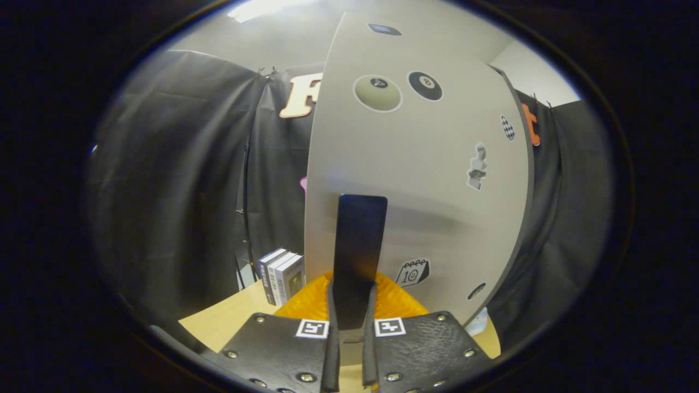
what is distance of the point at column 371, row 204 to the camera
Reply in plain English.
It's 4.2 inches away.

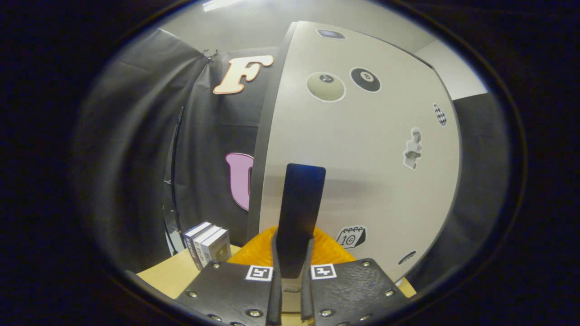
what is distance of the white cabinet door seen at column 362, row 149 to the camera
Reply in plain English.
It's 5.1 inches away.

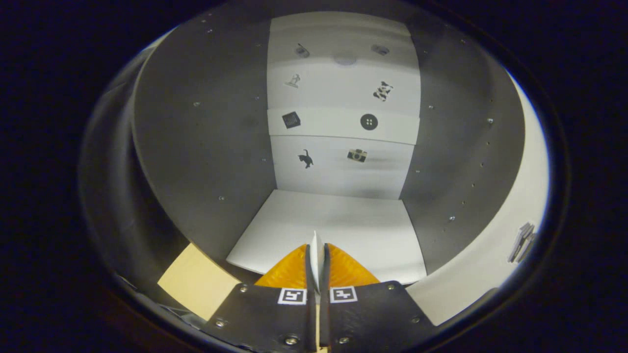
what is distance of the point at column 248, row 122 to the camera
Reply in plain English.
It's 11.6 inches away.

